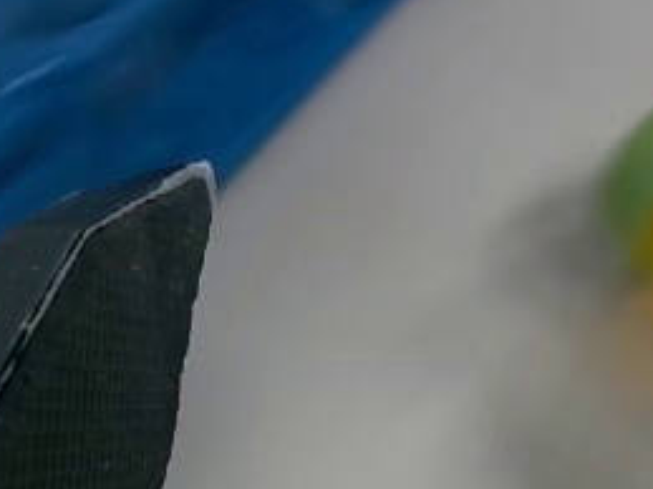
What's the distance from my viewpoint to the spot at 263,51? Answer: 7.9 inches
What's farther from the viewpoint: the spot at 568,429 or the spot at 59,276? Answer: the spot at 568,429
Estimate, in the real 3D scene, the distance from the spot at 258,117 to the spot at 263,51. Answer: 0.6 inches
